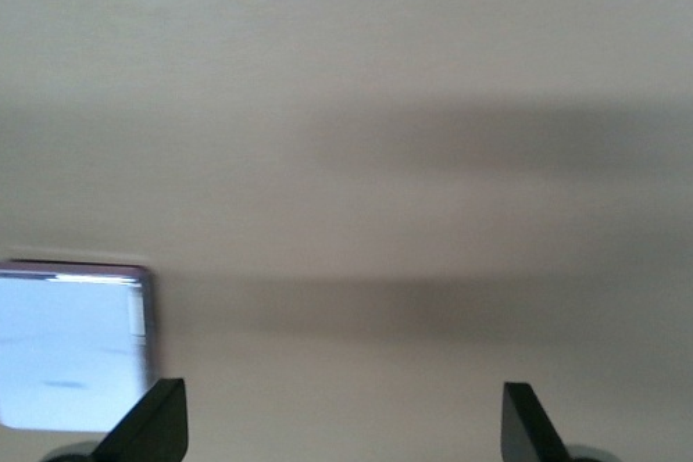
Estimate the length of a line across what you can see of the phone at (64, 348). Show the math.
Actual size ≈ 8.5 cm
Endpoints: (64, 261), (64, 432)
Size in the image = 432 − 261 = 171 px
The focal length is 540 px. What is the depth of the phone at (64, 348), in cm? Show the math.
Depth = focal length × actual size / size in the image = 540 × 8.5 / 171 = 26.8 cm
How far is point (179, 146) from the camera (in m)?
0.24
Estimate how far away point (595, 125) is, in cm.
23.2
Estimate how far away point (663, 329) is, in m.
0.26
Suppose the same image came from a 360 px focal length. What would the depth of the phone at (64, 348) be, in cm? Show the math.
Depth = focal length × actual size / size in the image = 360 × 8.5 / 171 = 17.9 cm
